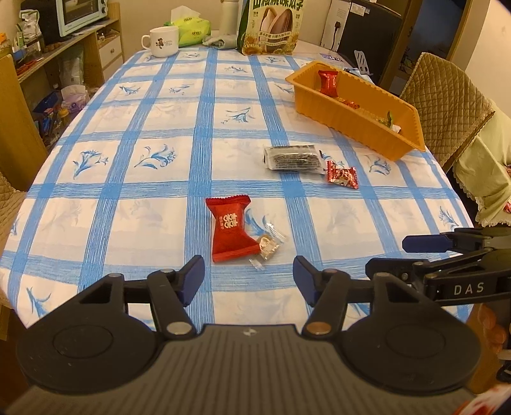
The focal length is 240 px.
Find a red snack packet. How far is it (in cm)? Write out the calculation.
Position in the image: (231, 241)
Opposite edges: (229, 197), (236, 257)
Apparent size = sqrt((236 - 229)**2 + (257 - 197)**2) = 60 px
True size ~ 6.3 cm
Distance from the camera = focal length * true size / apparent size = 240 * 6.3 / 60 = 25.2 cm
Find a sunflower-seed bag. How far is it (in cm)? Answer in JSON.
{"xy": [270, 25], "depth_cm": 55.1}
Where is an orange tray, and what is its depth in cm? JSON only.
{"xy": [355, 124], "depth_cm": 37.0}
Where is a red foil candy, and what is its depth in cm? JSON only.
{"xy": [339, 176], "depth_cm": 31.5}
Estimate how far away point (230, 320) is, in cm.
20.1
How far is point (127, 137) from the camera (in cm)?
33.5
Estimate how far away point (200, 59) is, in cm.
55.6
